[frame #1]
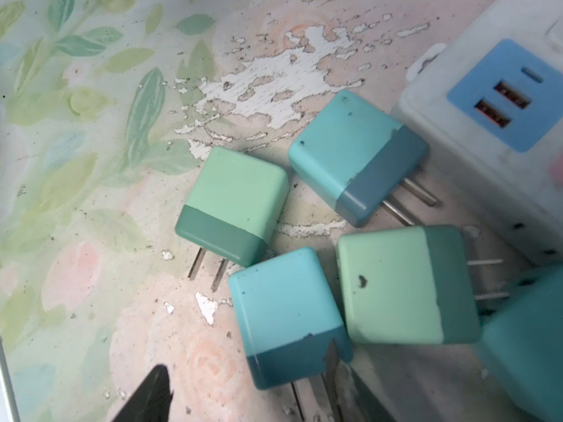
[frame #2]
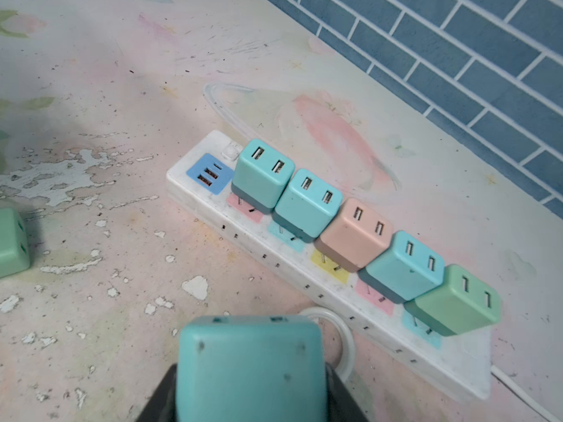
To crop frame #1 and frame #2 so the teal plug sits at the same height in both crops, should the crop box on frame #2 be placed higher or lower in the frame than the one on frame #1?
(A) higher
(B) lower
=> (A) higher
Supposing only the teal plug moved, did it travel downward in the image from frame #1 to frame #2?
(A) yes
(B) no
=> (B) no
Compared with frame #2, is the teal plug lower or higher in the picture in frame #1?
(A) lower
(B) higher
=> (A) lower
